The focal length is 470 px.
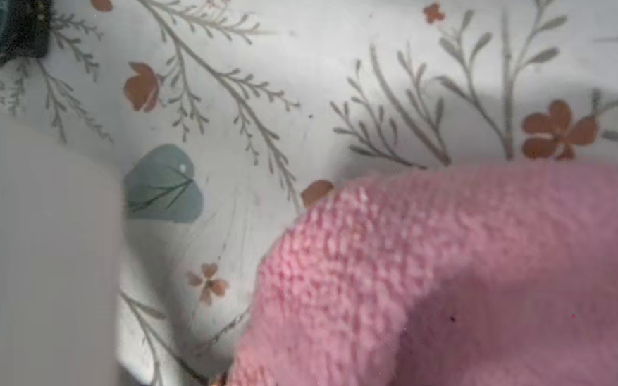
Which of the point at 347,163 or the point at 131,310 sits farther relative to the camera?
the point at 131,310

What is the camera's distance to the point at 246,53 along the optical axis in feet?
0.354

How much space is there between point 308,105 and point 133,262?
0.063 meters

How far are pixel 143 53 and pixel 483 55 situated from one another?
0.081 meters

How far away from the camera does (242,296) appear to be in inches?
4.76

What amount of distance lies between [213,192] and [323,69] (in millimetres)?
39

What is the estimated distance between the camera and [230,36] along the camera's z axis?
10.8 cm

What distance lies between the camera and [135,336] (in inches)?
5.33

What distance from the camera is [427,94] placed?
96 mm

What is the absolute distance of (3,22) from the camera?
0.119 metres

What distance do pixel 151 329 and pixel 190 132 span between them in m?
0.051

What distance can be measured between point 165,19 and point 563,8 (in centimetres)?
8.9

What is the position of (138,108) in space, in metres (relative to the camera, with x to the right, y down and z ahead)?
(-0.043, -0.021, 0.121)

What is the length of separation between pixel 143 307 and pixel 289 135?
6.1cm

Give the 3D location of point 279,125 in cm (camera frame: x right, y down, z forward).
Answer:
(-0.7, -1.5, 10.9)

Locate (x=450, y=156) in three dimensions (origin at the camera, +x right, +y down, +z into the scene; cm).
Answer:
(2.9, -0.7, 9.7)

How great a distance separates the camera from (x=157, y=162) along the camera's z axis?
12.2 centimetres

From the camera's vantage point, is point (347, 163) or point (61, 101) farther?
point (61, 101)

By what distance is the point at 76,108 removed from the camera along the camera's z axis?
12.8 centimetres

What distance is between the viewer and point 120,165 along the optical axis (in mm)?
126
